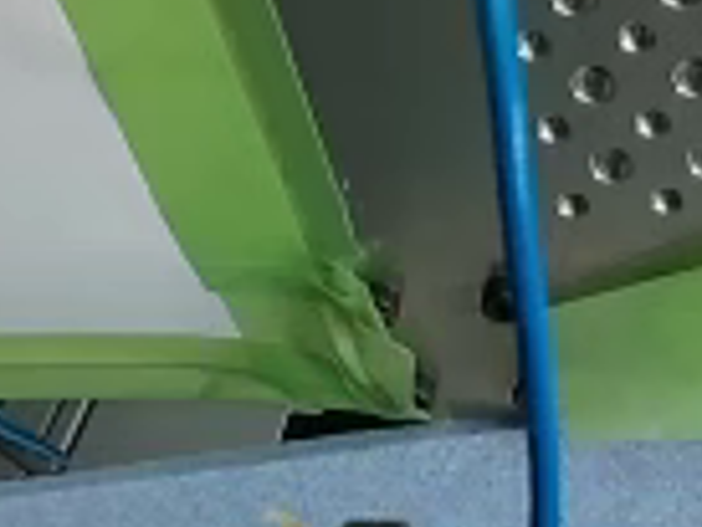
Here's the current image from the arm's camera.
distance from pixel [140, 248] to pixel [89, 94] (millimeters) = 45
pixel [120, 411] z-depth (millimeters) = 1083
pixel [140, 248] camera range (millimeters) = 368
camera depth of pixel [156, 120] (millimeters) = 335
est. distance pixel [43, 278] to pixel [243, 12] (millimeters) = 106
pixel [89, 94] camera depth (millimeters) = 336
depth of pixel [43, 278] (millimeters) = 385
est. distance pixel [156, 120] to pixel [166, 237] (millimeters) = 36
